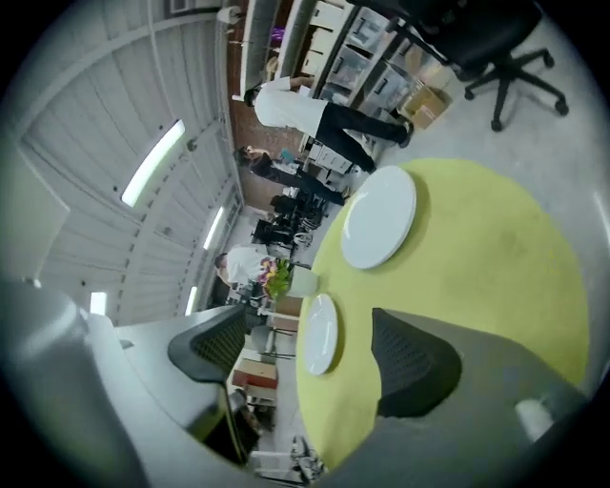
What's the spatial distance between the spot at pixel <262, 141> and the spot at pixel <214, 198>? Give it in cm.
roughly 209.7 cm
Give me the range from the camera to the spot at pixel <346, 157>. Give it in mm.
roughly 1379 mm
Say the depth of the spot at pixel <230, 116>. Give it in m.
roughly 2.098 m
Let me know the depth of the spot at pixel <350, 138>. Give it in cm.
roughly 123.1 cm
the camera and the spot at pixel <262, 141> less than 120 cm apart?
no
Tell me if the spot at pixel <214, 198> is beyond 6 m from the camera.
no
